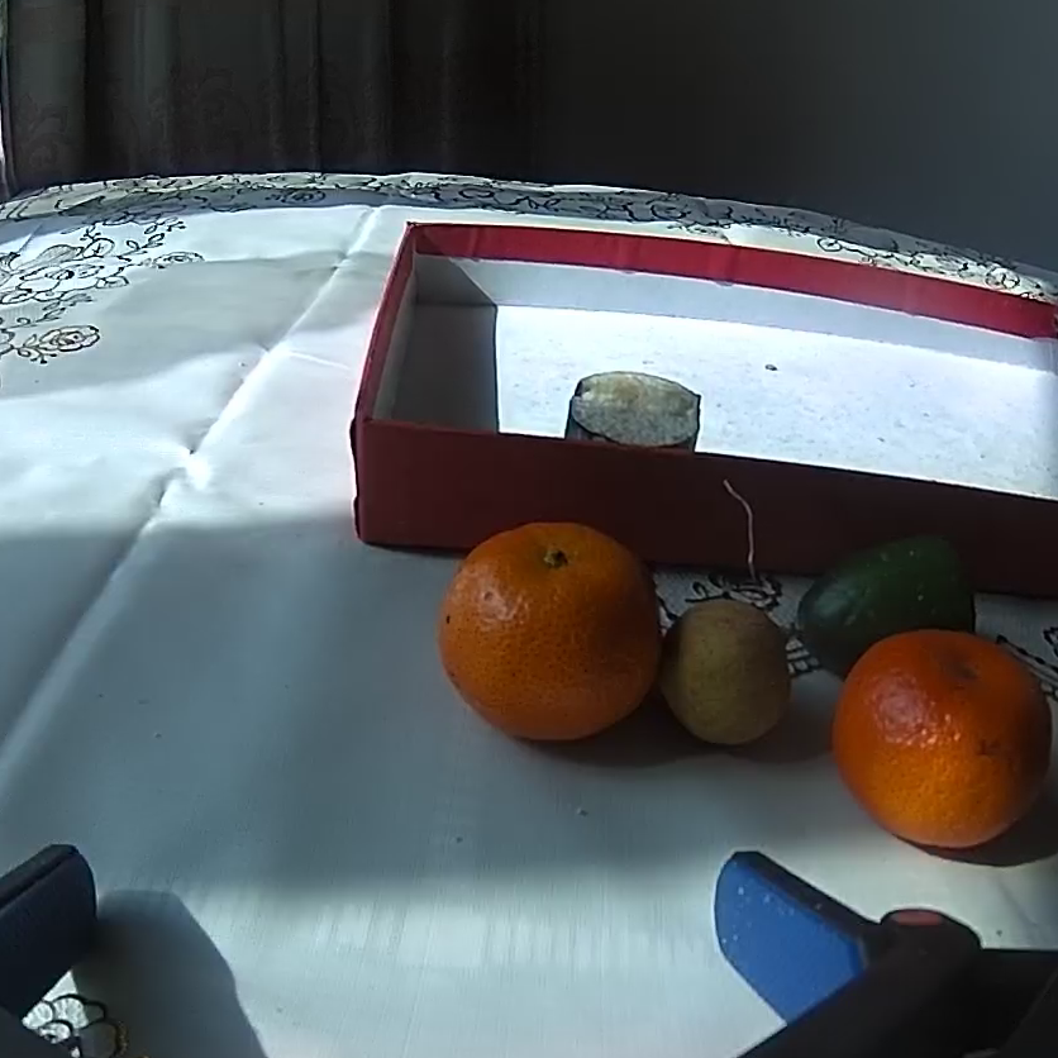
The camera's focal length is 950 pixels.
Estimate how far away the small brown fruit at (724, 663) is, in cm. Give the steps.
Actual size ≈ 2.8 cm
Opposite edges: (724, 599), (724, 744)
Apparent size = 744 - 599 = 145 px
Distance = focal length · actual size / apparent size = 950 · 2.8 / 145 = 18.3 cm
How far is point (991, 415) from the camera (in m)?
0.32
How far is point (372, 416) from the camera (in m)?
0.23
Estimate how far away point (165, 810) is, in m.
0.17
